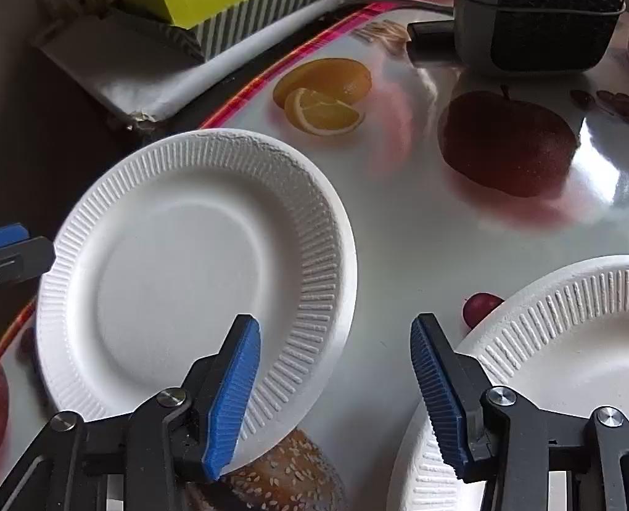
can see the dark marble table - no
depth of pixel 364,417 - 13.4 centimetres
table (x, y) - 457,238
